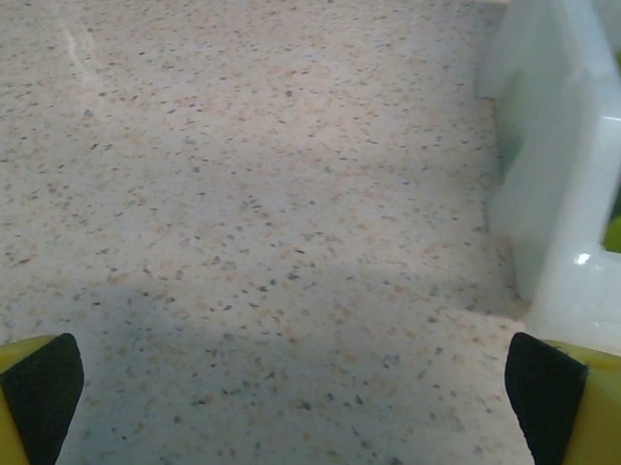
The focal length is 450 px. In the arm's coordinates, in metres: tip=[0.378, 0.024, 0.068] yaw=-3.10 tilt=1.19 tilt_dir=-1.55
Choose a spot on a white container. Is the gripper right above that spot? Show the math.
White container: at (583, 4)
Where the gripper would land: (285, 433)
Gap right in the image ≈ 0.098 m
Gap up in the image ≈ 0.116 m
Image right, in the arm's axes = (cos(yaw), sin(yaw)) = (cos(-3.10), sin(-3.10)) = (-0.999, -0.042)
Image up, in the arm's axes = (-sin(yaw), cos(yaw)) = (0.042, -0.999)
Move = gap right × image right + gap up × image up = 0.098 × (-0.999, -0.042) + 0.116 × (0.042, -0.999) = (-0.093, -0.120) m
Target = tip + move = (0.378, 0.024) + (-0.093, -0.120) = (0.285, -0.096) m
Distance to move = √((-0.093)² + (-0.120)²) = 0.152 m
Lined up (within 0.02 m)? 0.152 ≥ 0.02, so no
